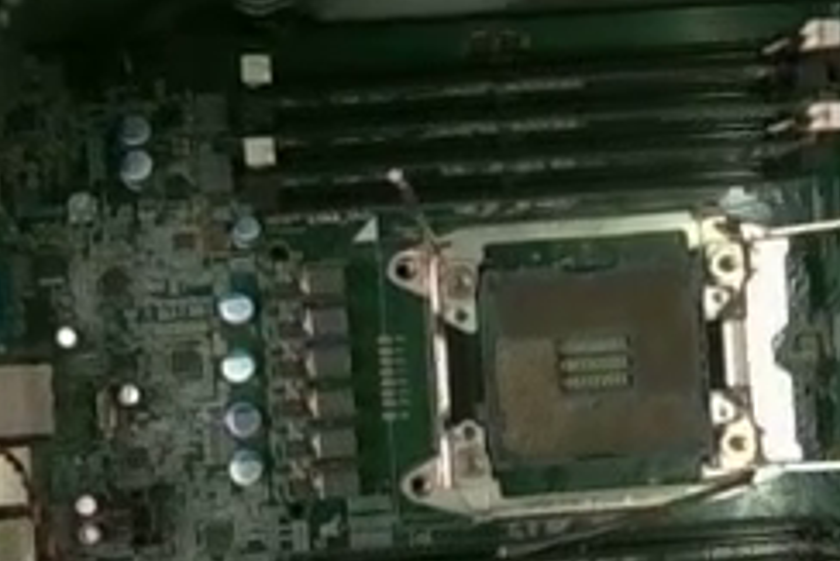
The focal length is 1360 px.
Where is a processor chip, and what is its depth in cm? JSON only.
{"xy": [597, 349], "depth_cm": 35.0}
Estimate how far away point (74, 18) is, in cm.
32.4
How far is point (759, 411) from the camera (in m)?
0.34
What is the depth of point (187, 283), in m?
0.35
